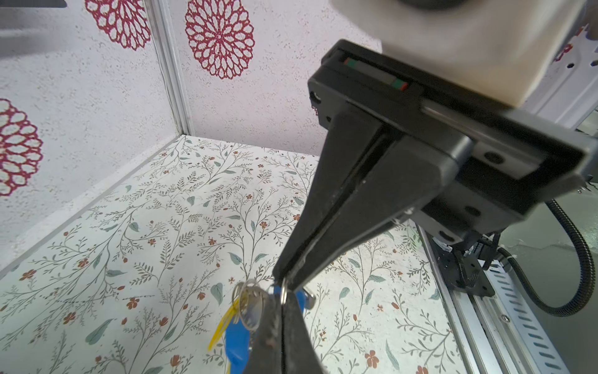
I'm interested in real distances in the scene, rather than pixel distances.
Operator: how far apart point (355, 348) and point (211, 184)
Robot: Around 16.9 inches
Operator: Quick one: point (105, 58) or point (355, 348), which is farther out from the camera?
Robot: Point (105, 58)
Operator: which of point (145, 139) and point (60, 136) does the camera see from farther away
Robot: Point (145, 139)
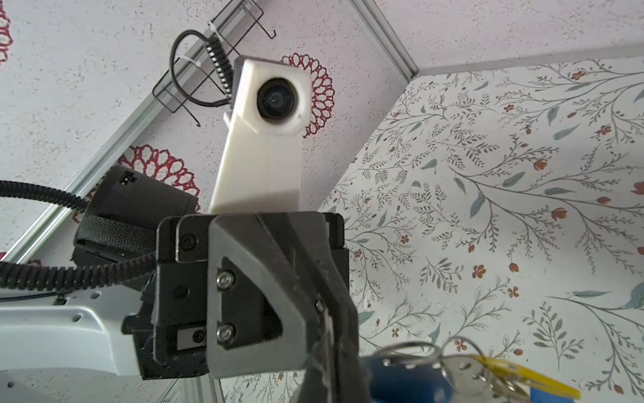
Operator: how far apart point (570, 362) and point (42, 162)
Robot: Around 29.6 inches
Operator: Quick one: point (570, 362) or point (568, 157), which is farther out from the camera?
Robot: Point (568, 157)
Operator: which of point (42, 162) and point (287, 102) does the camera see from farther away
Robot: Point (42, 162)
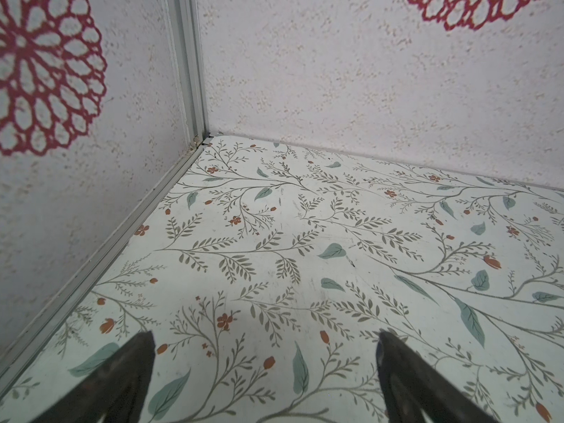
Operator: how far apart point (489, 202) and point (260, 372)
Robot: Around 14.7 inches
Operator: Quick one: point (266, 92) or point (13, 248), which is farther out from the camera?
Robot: Point (266, 92)
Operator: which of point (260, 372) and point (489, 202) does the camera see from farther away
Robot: Point (489, 202)
